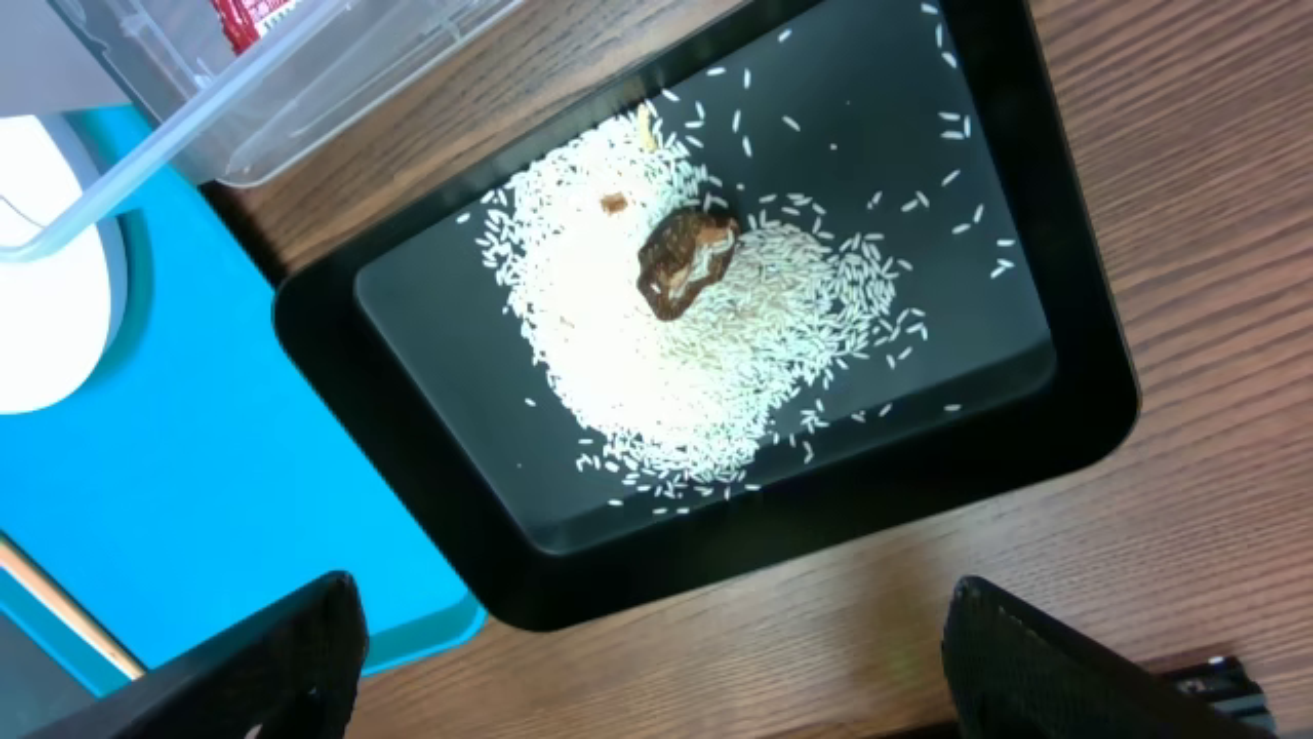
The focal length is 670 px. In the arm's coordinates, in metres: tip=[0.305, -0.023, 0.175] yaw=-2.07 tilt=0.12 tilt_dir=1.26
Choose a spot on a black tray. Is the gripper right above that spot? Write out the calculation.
Black tray: at (563, 561)
Going straight down, the gripper lands at: (706, 266)
Offset right in the picture ≈ -0.066 m
Offset up in the picture ≈ -0.155 m
Picture right, in the arm's axes = (cos(yaw), sin(yaw)) = (cos(-2.07), sin(-2.07)) = (-0.479, -0.878)
Picture up, in the arm's axes = (-sin(yaw), cos(yaw)) = (0.878, -0.479)
Move = offset right × picture right + offset up × picture up = -0.066 × (-0.479, -0.878) + (-0.155) × (0.878, -0.479) = (-0.104, 0.132) m
Goal = tip + move = (0.305, -0.023) + (-0.104, 0.132) = (0.201, 0.109) m
Length of the move = √((-0.104)² + 0.132²) = 0.168 m
Lined up (within 0.02 m)? 0.168 ≥ 0.02, so no
